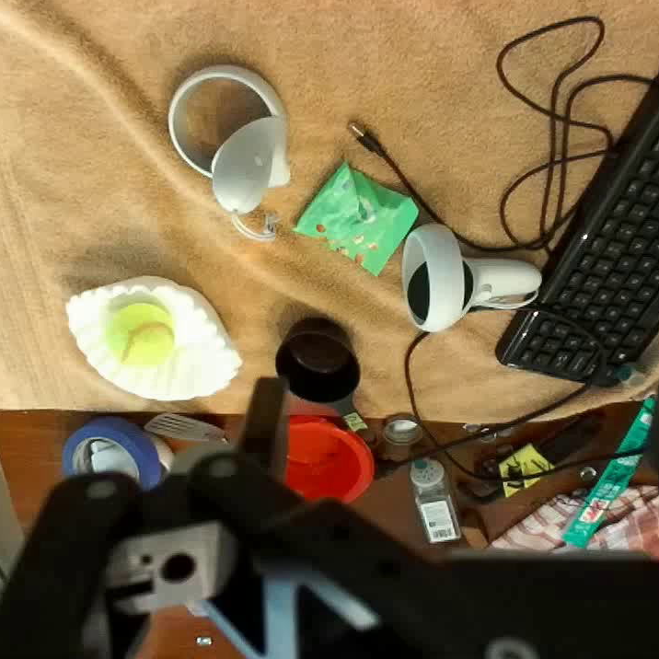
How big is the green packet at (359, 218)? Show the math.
Actual span ~ 8.5 cm
Edge pixels: (317, 195), (401, 241)
Span in the image = sqrt((401 - 317)**2 + (241 - 195)**2) = 96 px
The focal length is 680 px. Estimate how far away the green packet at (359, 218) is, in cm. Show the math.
Distance = focal length * actual span / span in the image = 680 * 8.5 / 96 = 60.2 cm
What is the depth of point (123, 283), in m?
0.597
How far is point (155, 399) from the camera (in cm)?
74.3
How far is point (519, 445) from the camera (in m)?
0.774
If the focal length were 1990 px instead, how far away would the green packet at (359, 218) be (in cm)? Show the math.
Distance = focal length * actual span / span in the image = 1990 * 8.5 / 96 = 176.2 cm
